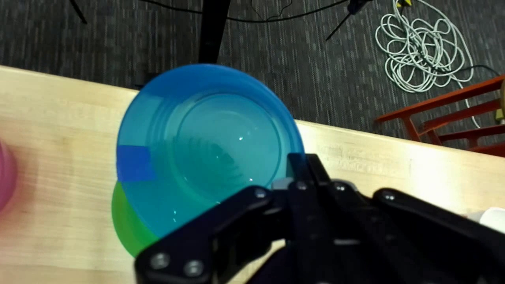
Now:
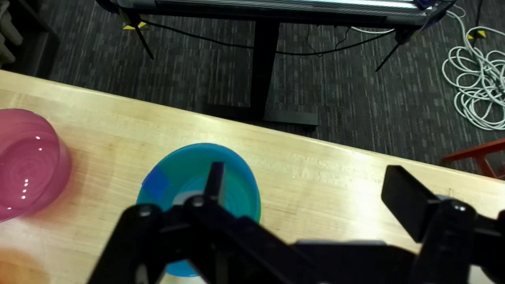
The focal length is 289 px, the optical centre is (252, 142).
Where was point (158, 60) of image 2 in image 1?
[86, 23]
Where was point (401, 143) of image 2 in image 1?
[341, 107]
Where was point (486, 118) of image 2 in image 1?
[410, 82]
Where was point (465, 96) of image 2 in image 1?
[394, 61]
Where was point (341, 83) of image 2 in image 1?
[286, 49]
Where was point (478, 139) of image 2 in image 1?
[403, 101]
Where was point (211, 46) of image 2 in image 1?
[147, 7]
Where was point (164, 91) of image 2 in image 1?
[96, 59]
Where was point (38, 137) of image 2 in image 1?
out of view
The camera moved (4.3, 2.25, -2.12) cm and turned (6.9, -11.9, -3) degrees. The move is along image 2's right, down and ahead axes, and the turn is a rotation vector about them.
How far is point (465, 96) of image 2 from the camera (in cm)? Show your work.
Match in image 1: (394, 61)
Lens distortion: small
Without the rotation = (394, 61) rotated by (-6.9, 11.9, 3) degrees = (477, 99)
Shift in x = 477 - 465 = 12 px
Pixels from centre = 477 - 252 = 225 px
Depth = (focal length * move right - pixels from centre * move ahead) / shift = (289 * 4.3 - 225 * (-2.12)) / 12 = (1242.7 - (-477)) / 12 = 1719.7 / 12 = 143.3 cm
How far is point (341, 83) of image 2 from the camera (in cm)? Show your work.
Match in image 1: (286, 49)
Lens distortion: small
Without the rotation = (286, 49) rotated by (-6.9, 11.9, 3) degrees = (351, 86)
Shift in x = 351 - 341 = 10 px
Pixels from centre = 351 - 252 = 99 px
Depth = (focal length * move right - pixels from centre * move ahead) / shift = (289 * 4.3 - 99 * (-2.12)) / 10 = (1242.7 - (-209.88)) / 10 = 1452.58 / 10 = 145.3 cm
